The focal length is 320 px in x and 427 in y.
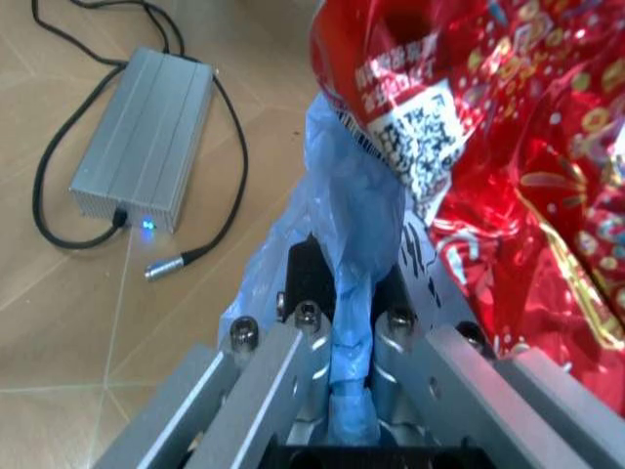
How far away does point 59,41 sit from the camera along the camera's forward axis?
0.580 meters

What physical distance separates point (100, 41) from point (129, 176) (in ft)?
0.991

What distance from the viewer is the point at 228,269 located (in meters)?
0.472

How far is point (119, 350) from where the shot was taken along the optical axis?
1.297 feet

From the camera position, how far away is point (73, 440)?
1.139 ft

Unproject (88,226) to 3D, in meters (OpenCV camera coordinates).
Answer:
(-0.318, -0.010, 0.451)

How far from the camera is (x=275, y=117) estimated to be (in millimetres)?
624

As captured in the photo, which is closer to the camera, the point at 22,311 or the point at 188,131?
the point at 22,311

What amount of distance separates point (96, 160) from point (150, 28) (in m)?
0.315

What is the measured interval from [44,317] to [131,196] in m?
0.151

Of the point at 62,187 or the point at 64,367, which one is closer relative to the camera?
the point at 64,367

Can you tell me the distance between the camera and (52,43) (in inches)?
22.65

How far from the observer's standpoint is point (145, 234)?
1.529 ft

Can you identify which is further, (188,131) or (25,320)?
(188,131)

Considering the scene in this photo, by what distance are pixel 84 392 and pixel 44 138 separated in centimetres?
32.0

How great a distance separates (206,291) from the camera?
45.2 cm

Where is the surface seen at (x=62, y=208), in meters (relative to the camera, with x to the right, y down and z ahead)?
(-0.358, -0.029, 0.454)
